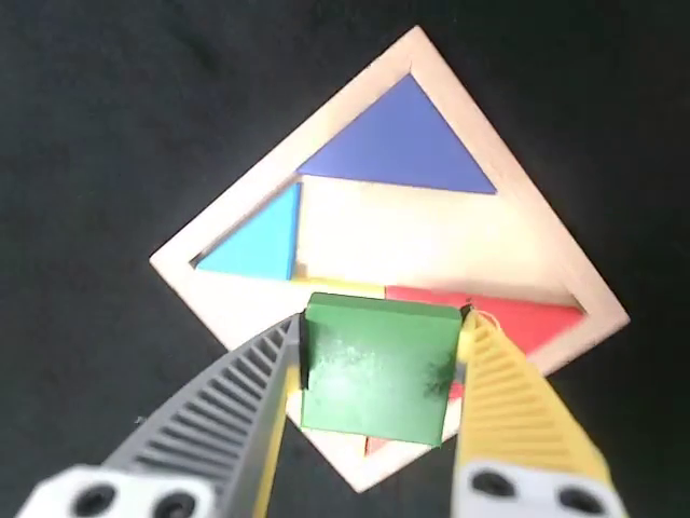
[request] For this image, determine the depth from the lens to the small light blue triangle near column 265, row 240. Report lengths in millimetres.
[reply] around 170 mm
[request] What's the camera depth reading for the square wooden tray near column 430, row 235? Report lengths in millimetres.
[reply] around 166 mm
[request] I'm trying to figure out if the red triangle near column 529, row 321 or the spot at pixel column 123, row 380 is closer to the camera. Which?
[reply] the red triangle near column 529, row 321
